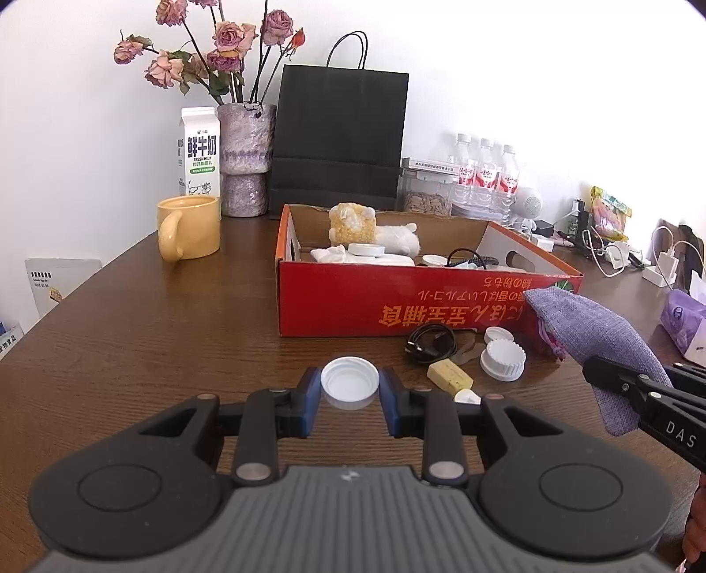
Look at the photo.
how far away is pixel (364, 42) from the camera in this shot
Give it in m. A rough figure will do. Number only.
0.57
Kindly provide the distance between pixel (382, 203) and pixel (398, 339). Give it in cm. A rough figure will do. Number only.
42
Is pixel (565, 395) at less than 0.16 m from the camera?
No
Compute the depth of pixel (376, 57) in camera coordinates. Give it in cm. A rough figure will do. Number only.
60
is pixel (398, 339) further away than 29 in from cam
No
